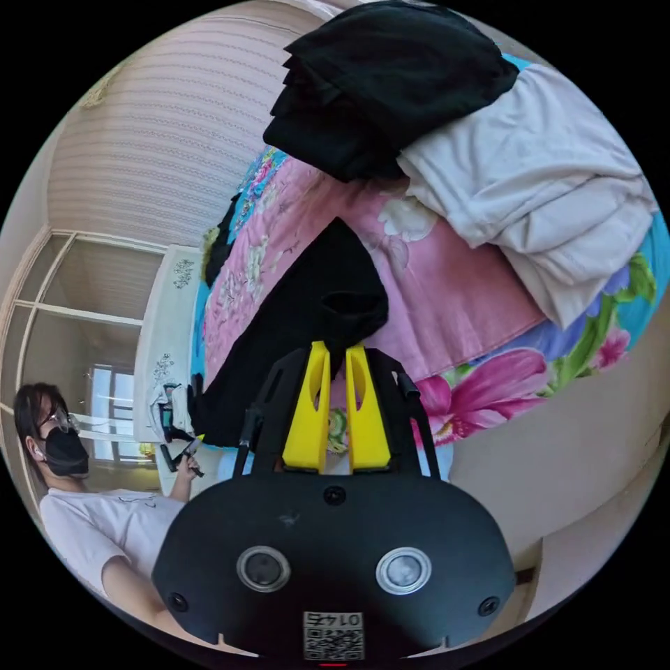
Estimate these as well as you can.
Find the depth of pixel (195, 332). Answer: 160.6 centimetres
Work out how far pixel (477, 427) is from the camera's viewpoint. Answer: 19.6 centimetres
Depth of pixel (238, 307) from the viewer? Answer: 67.0 centimetres
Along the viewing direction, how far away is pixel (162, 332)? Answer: 143.5 centimetres
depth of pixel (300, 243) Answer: 38.6 centimetres
